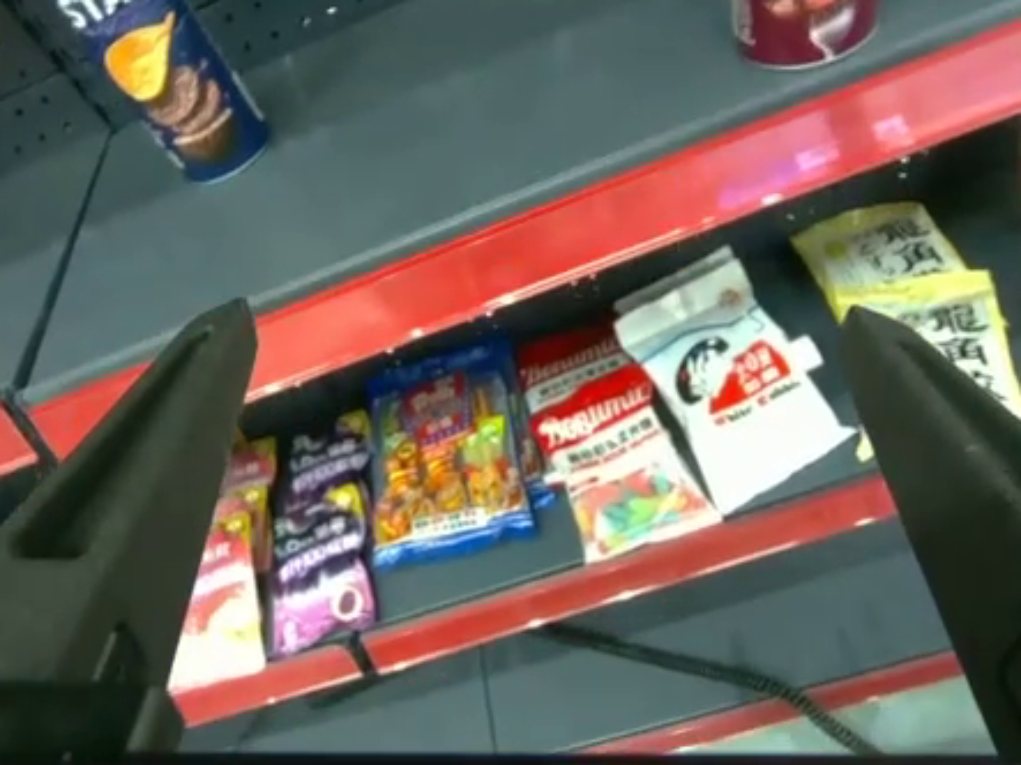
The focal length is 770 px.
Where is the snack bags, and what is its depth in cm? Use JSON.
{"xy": [448, 443], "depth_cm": 77.6}
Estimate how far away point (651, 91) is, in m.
0.39
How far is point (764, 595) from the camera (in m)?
0.99
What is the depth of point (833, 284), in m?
0.76
